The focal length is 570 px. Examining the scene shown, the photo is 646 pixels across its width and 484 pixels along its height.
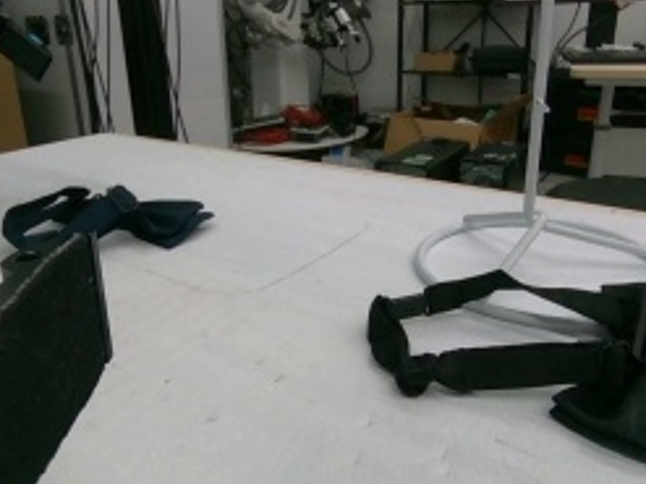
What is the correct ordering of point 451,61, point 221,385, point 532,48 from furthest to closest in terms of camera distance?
1. point 451,61
2. point 532,48
3. point 221,385

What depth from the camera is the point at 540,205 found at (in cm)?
40.9

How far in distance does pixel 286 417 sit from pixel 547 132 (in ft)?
9.439

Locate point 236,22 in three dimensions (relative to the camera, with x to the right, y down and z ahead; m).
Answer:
(-0.440, -1.115, 2.848)

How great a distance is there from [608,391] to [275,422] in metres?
0.117

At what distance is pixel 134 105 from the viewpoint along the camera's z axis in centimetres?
146.8

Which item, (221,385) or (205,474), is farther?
(221,385)

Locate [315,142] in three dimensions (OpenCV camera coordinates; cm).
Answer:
(-4.5, -53.6, 305.8)

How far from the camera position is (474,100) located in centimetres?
309.6

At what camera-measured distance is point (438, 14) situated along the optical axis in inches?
130.63

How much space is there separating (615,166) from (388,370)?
1.764 m

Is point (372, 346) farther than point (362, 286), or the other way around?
point (362, 286)

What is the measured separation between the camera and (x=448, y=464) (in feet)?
0.599

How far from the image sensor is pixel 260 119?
320.7cm

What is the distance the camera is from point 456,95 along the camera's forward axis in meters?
3.158

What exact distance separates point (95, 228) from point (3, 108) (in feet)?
5.962

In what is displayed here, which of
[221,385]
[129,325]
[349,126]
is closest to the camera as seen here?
[221,385]

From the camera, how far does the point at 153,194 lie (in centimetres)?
46.6

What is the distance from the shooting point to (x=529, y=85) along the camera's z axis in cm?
277.6

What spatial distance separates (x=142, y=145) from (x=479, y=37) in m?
2.974

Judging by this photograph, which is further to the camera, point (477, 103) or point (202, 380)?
point (477, 103)

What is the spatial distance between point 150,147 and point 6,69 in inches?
61.50

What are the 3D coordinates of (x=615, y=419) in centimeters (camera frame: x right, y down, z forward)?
(9.6, 5.9, 18.9)
